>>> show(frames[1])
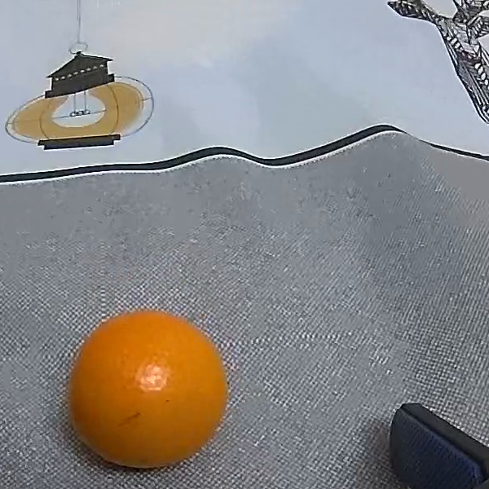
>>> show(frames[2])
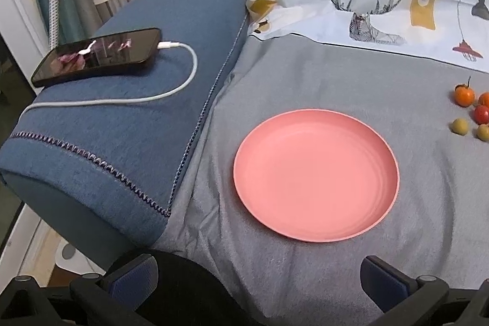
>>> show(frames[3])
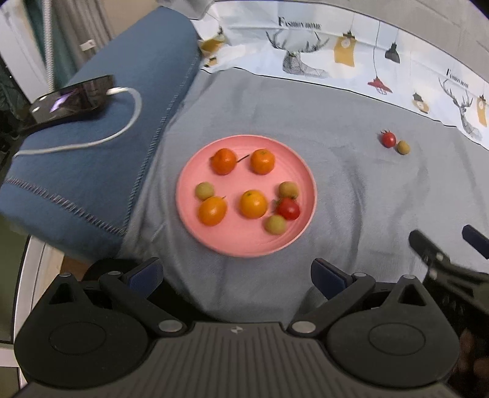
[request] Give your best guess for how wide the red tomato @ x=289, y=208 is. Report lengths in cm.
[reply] 3.5 cm
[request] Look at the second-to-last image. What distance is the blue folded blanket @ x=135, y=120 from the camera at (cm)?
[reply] 28.6 cm from the camera.
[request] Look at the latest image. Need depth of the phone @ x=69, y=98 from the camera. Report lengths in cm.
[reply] It's about 22.2 cm away.
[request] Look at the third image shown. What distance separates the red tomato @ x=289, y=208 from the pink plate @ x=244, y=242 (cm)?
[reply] Close to 7.6 cm.
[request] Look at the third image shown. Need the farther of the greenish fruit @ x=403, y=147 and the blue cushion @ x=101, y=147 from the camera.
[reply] The greenish fruit is the more distant one.
